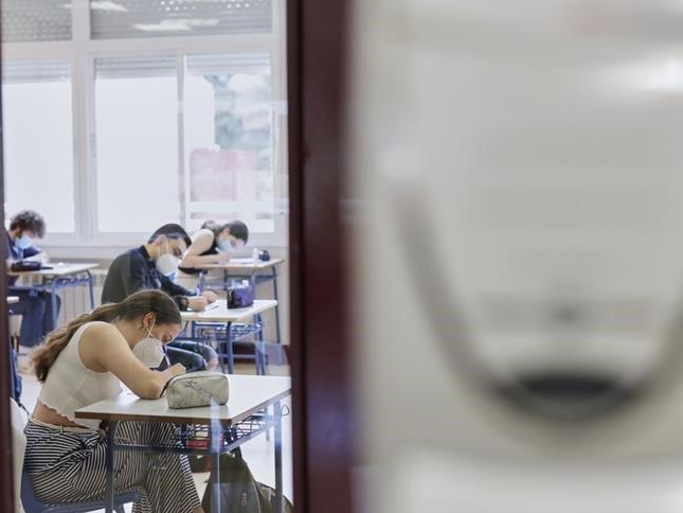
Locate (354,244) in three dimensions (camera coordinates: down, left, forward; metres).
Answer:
(0.00, -0.01, 0.41)

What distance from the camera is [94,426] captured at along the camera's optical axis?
111 inches

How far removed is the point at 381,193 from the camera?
0.35m

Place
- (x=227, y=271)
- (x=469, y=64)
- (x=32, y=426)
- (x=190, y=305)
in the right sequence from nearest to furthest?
(x=469, y=64) → (x=32, y=426) → (x=190, y=305) → (x=227, y=271)

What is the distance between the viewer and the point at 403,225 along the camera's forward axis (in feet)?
1.16

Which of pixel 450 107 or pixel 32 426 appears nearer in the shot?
pixel 450 107

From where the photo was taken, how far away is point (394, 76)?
0.34 metres

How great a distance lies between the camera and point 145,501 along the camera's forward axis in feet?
9.47

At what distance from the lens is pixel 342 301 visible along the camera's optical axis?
0.78 meters

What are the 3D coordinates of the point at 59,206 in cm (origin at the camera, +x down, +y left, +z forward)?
(-34, 189, 671)

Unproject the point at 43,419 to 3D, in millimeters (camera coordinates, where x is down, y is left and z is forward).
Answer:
(454, 831, 2787)

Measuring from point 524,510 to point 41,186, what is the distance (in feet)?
21.8

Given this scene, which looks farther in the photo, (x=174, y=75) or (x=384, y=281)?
(x=174, y=75)

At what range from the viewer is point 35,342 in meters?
5.22

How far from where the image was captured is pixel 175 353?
3.47 meters

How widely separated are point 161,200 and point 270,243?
0.88 m

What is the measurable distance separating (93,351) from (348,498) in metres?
2.14

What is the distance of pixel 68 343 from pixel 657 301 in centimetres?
265

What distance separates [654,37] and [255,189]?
5.93m

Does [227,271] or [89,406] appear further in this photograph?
[227,271]

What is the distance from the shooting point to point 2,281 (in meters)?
0.90

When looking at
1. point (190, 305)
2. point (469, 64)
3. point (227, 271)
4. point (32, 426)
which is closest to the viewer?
point (469, 64)

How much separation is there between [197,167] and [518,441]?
603cm
